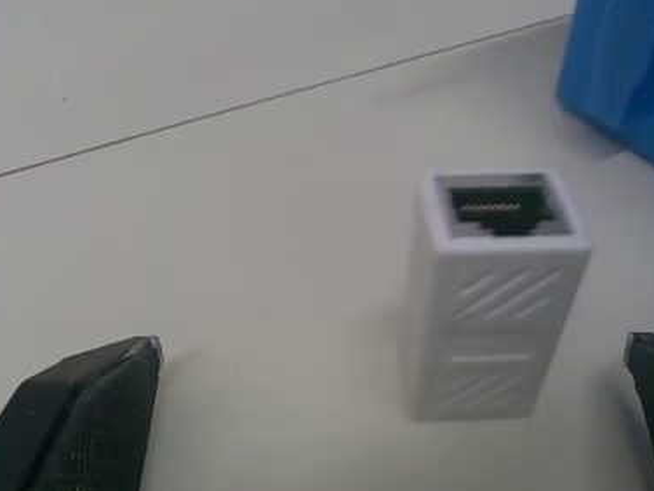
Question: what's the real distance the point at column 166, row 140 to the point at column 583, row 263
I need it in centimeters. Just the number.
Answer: 10

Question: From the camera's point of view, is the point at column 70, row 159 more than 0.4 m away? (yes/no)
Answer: no

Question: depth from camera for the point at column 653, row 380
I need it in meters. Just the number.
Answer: 0.09

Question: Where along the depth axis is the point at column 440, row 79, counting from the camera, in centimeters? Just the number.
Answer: 18

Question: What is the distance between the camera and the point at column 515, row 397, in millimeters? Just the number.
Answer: 98

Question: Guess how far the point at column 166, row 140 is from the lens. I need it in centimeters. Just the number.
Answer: 16

